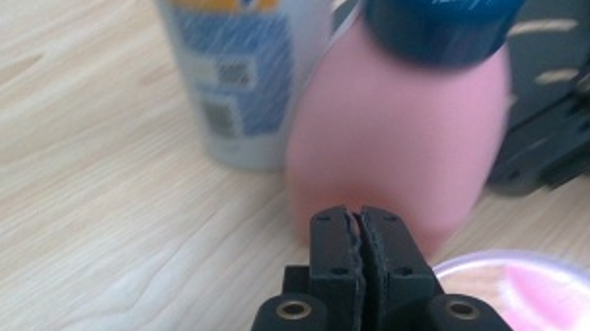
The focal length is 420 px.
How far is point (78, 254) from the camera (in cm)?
19.6
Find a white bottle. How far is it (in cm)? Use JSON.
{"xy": [248, 39], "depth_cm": 13.8}
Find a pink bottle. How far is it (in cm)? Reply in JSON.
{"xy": [404, 110], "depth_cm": 10.9}
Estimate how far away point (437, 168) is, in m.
0.12
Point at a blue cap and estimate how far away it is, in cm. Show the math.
Position in the image: (441, 30)
Edges: (372, 31), (507, 31)
Apparent size = 507 - 372 = 135 px
Actual size ~ 3.1 cm
Distance from the camera = focal length * actual size / apparent size = 420 * 3.1 / 135 = 9.6 cm
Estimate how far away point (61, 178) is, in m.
0.21
